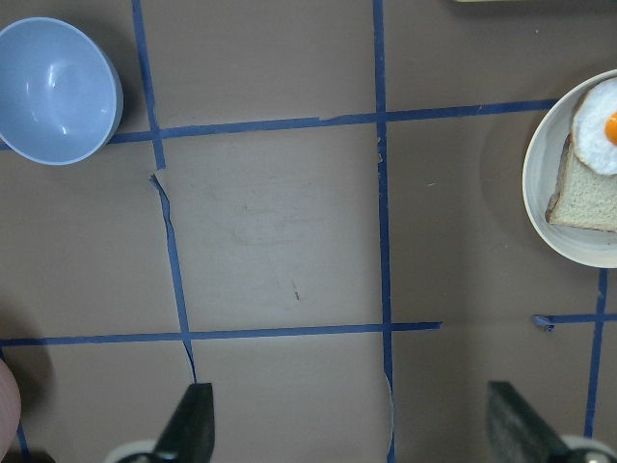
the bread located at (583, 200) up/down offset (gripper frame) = Up 0.057m
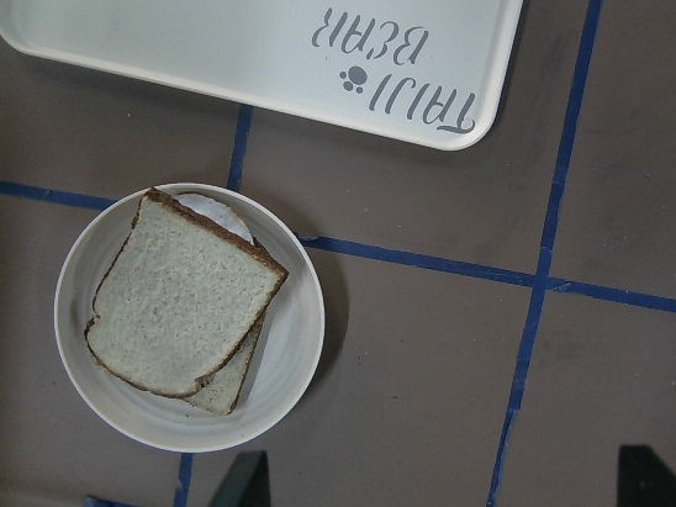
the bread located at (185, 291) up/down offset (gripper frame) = Up 0.005m
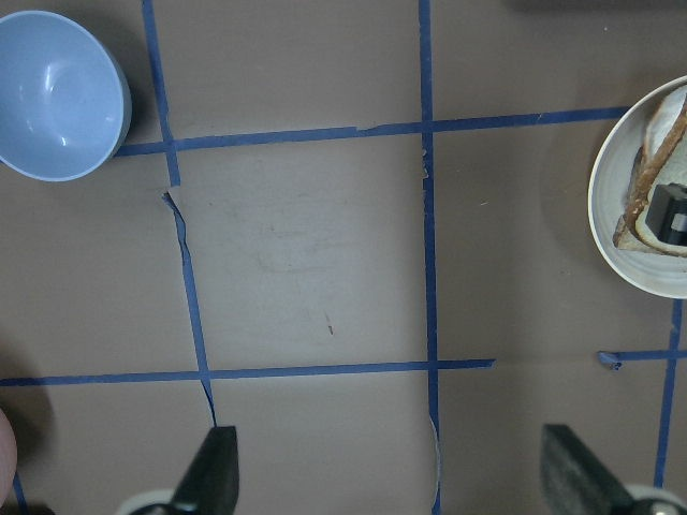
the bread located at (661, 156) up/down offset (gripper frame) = Up 0.113m
